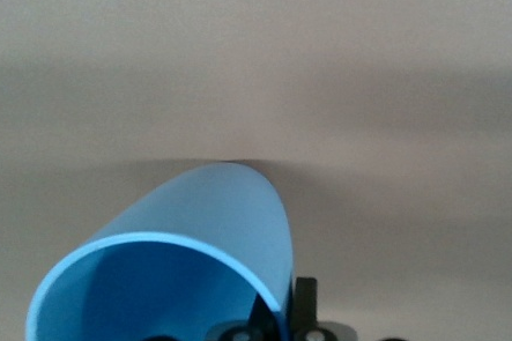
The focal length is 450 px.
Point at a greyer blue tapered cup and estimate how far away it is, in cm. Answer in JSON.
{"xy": [180, 267], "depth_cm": 20.6}
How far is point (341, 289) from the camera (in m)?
0.24
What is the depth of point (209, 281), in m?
0.21
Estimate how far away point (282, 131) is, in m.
0.22
